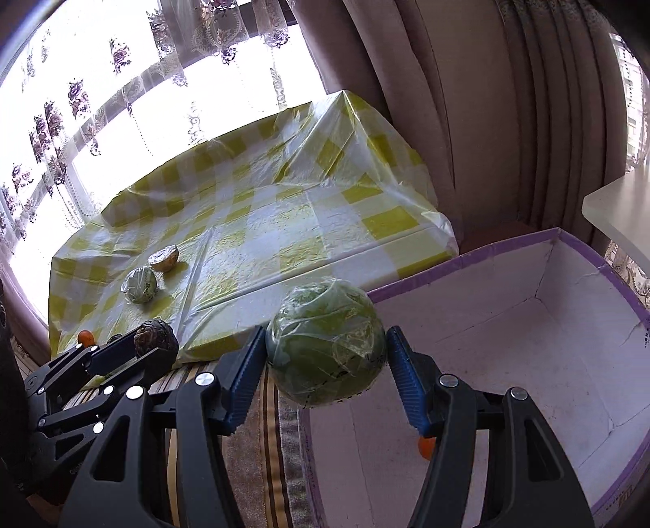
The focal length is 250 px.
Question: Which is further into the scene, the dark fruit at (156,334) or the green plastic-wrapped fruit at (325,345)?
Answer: That would be the dark fruit.

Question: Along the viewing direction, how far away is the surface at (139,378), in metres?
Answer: It's 0.103 m away.

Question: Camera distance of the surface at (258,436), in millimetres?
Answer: 154 mm or so.

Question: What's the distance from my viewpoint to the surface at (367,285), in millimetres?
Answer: 230 mm.

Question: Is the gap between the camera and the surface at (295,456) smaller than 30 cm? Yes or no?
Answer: yes

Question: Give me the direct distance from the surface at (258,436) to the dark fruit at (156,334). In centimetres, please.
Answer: Just about 10.6 cm.

